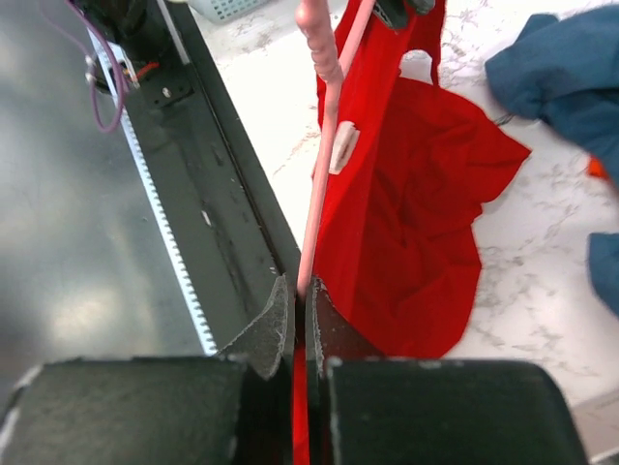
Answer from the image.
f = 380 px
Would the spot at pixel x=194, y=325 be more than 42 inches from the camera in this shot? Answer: No
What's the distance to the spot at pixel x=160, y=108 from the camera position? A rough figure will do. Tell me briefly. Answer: Around 21 inches.
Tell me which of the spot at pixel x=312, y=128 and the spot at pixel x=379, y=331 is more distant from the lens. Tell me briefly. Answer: The spot at pixel x=312, y=128, by depth.
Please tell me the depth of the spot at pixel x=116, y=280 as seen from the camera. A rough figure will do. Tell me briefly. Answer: I'd estimate 20 inches.
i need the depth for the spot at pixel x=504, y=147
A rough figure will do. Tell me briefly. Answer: I'd estimate 18 inches.
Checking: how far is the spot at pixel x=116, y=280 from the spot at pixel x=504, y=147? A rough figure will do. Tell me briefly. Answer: About 21 inches.
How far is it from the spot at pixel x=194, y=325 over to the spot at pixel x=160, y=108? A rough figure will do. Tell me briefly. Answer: My estimate is 12 inches.
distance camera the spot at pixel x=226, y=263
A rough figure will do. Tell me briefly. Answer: The depth is 19 inches.
